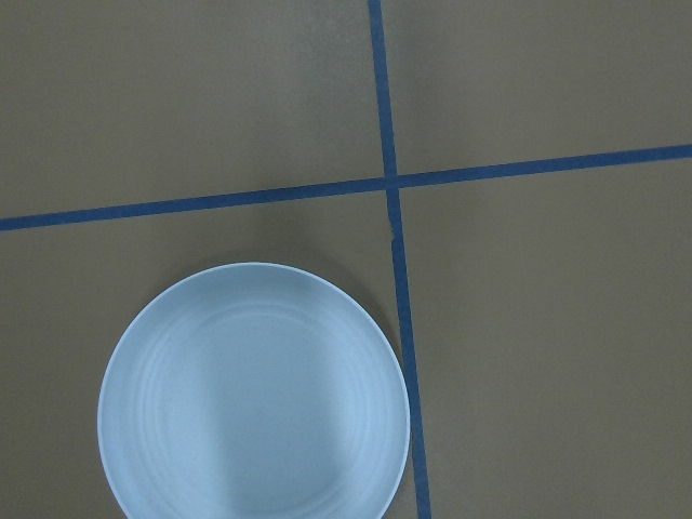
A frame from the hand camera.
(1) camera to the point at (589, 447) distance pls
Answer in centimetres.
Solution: approximately 37.8 centimetres
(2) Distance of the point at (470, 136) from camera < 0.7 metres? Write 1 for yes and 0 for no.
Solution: 1
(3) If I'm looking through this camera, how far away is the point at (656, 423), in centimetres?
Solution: approximately 37.6 centimetres
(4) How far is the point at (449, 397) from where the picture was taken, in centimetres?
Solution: approximately 38.7 centimetres
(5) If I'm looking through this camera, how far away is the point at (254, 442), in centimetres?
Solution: approximately 39.2 centimetres
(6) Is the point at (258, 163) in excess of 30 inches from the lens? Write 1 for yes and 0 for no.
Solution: 0
